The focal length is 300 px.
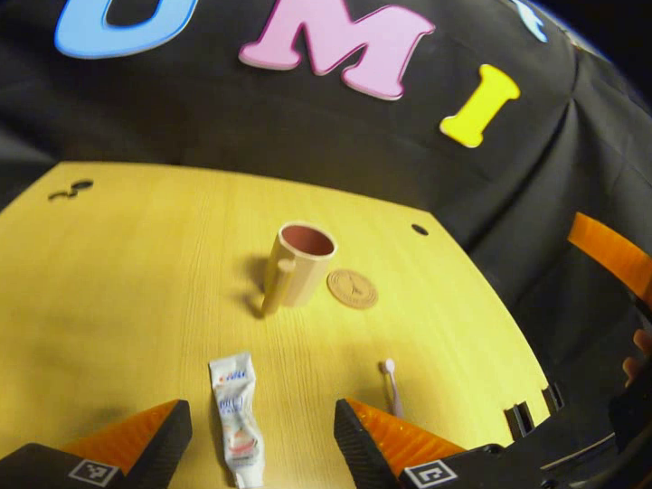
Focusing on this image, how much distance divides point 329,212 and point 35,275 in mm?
587

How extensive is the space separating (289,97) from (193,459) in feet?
2.221

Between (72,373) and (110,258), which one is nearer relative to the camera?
(72,373)

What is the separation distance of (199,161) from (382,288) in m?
0.500

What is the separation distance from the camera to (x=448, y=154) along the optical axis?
2.361ft

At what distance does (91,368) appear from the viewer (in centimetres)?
20.1

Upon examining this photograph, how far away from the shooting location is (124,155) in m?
0.519

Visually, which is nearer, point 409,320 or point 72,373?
point 72,373

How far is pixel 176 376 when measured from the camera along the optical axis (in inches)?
9.47

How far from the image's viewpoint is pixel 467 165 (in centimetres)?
75.8

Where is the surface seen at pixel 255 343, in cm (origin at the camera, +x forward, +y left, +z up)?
(31.7, 8.1, -13.4)

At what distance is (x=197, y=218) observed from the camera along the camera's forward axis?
0.485 meters

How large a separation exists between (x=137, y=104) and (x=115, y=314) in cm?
48.3

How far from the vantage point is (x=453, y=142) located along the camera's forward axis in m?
0.690

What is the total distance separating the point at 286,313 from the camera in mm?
376

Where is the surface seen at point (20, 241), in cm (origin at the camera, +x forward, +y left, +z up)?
(27.6, 49.2, 3.0)

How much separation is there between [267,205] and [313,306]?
0.293 metres

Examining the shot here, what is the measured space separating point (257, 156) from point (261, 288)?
38.5 cm

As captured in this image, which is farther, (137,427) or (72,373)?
(72,373)

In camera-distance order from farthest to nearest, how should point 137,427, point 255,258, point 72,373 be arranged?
point 255,258 → point 72,373 → point 137,427

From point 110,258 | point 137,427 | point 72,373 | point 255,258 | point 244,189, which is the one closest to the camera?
point 137,427

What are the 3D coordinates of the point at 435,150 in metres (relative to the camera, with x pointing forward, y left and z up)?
(0.706, -0.302, 0.288)

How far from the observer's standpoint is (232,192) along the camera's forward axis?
1.965 ft
